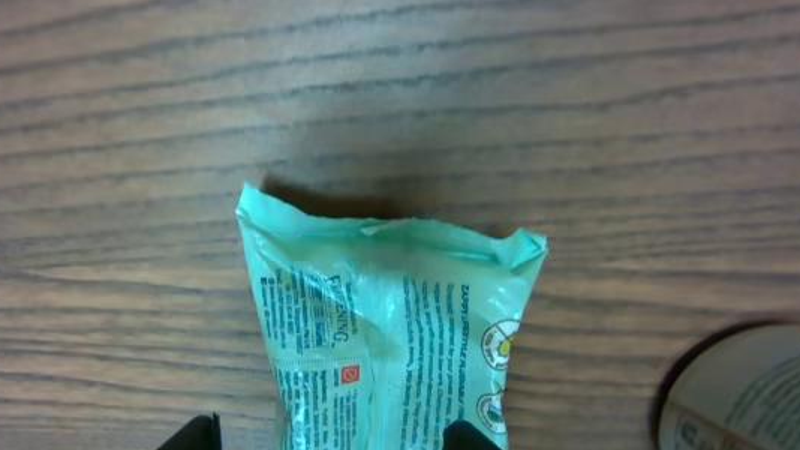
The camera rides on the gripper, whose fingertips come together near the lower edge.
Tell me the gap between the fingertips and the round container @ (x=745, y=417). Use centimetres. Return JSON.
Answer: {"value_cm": 10.9}
